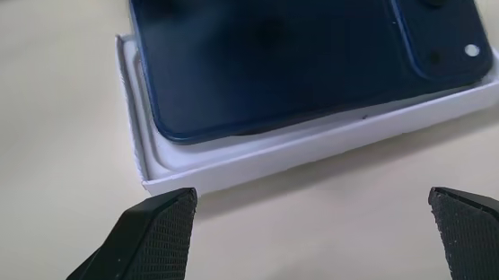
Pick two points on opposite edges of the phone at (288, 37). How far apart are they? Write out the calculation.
Real size ≈ 15.3 cm
Opposite edges: (142, 65), (473, 2)
Size in the image = √((473 − 142)² + (65 − 2)²) = 337 px
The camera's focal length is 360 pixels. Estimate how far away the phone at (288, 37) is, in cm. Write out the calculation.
Depth = focal length × real size / size in the image = 360 × 15.3 / 337 = 16.3 cm
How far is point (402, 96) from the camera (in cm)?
15.4
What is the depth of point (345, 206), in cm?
15.3
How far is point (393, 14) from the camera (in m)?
0.160
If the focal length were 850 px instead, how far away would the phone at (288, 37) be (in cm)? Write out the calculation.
Depth = focal length × real size / size in the image = 850 × 15.3 / 337 = 38.6 cm
